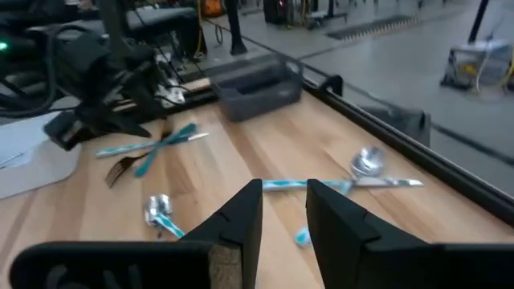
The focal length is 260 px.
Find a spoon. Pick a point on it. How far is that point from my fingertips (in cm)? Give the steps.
Where the fingertips would meet: at (286, 189), depth ≈ 10.9 cm
Spoon: at (368, 160), depth ≈ 38.8 cm
Forward = object depth − fingertip depth = 38.8 − 10.9 = 27.9 cm
Right of the fingertips ≈ 14.9 cm
Down from the fingertips ≈ 0.4 cm
Distance = √(forward² + right² + down²) = √(27.9² + 14.9² + 0.4²) = 31.6 cm
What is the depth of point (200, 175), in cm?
43.7
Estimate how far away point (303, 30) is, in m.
4.36
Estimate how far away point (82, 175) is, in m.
0.48
